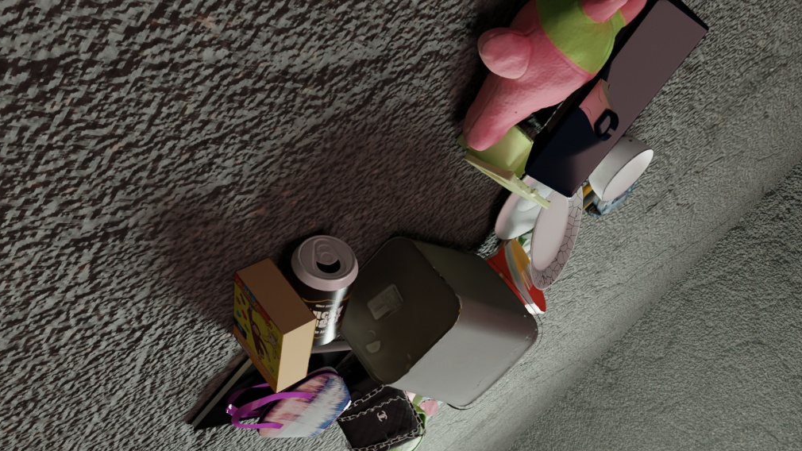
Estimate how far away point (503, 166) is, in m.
0.872
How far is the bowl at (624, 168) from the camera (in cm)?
119.3
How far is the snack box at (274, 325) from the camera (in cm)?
78.9
